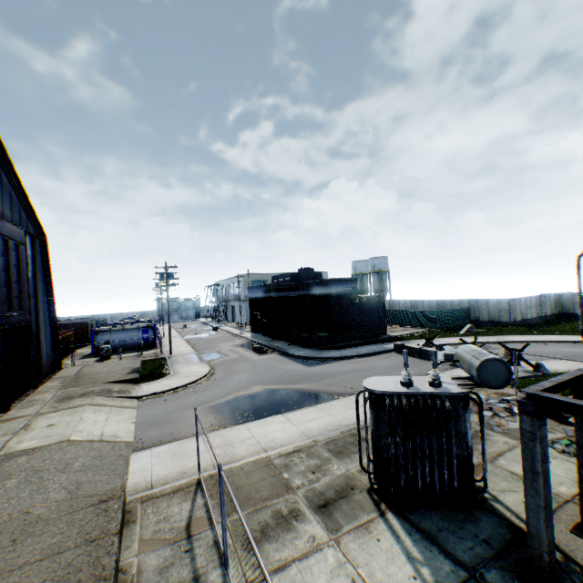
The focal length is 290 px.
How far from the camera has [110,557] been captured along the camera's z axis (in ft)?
20.0

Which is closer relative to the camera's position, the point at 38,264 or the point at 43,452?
the point at 43,452

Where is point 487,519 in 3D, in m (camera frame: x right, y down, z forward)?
(4.76, 5.54, 7.07)

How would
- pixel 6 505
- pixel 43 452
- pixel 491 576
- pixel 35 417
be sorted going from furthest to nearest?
pixel 35 417 > pixel 43 452 > pixel 6 505 > pixel 491 576

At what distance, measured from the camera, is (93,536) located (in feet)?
21.9

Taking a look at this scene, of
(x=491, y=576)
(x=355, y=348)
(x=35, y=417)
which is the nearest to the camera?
(x=491, y=576)

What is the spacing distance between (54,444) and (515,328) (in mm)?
41131

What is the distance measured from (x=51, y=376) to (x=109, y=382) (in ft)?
21.0

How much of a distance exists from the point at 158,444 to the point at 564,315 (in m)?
51.6

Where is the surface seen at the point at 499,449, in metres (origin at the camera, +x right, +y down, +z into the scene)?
(7.12, 5.40, 9.97)

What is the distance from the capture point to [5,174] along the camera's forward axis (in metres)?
17.3

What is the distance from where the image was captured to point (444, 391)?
25.1ft

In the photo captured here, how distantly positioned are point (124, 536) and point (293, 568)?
437 centimetres

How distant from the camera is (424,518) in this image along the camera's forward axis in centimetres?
722

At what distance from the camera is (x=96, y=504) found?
776 cm

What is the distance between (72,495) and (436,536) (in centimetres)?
987

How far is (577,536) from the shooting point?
21.2ft

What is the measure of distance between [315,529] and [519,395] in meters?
13.0

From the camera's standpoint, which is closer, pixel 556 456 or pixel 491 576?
pixel 491 576

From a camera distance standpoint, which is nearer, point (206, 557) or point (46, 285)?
point (206, 557)

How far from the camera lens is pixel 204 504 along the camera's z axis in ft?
26.9

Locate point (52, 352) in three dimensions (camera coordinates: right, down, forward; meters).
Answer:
(-19.38, 4.91, 23.62)

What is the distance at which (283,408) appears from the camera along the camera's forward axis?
15.2m
